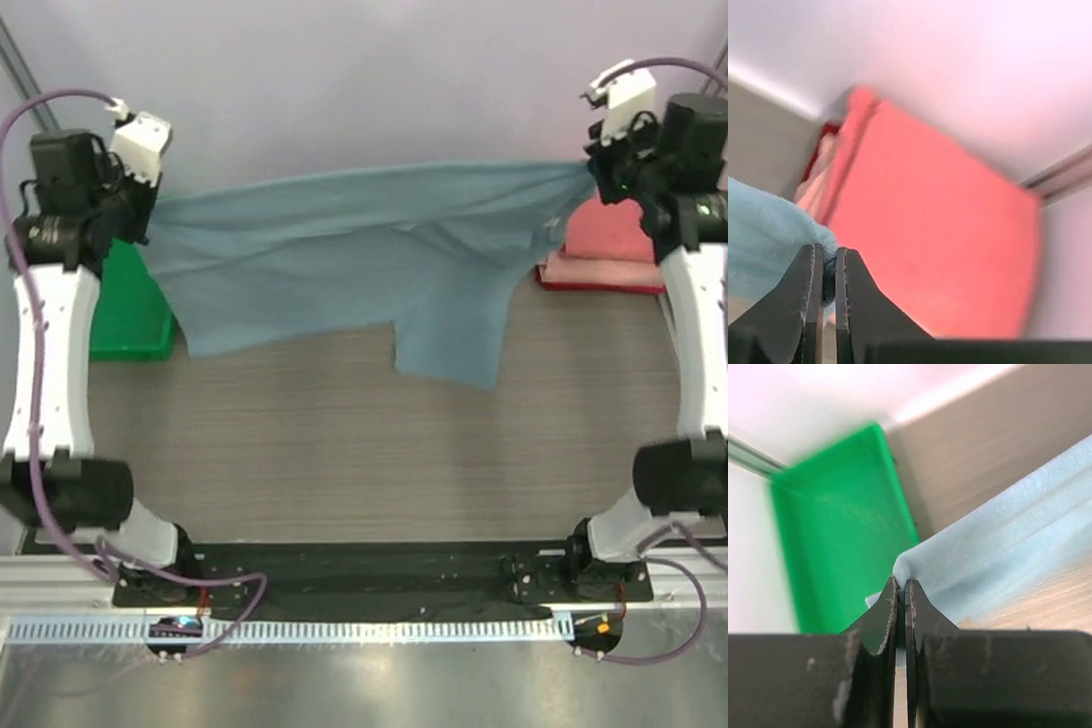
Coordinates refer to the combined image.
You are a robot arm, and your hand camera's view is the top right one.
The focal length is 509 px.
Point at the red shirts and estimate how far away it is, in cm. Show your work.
Location: (943, 226)
Edge pixels: (830, 162), (1032, 297)
Apparent size = sqrt((1032 - 830)^2 + (297 - 162)^2) = 243 px
Physical size ≈ 25.8 cm
Depth = focal length * physical size / apparent size = 509 * 25.8 / 243 = 54.0 cm
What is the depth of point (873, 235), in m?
0.495
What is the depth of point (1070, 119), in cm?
53.6
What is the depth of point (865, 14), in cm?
49.8
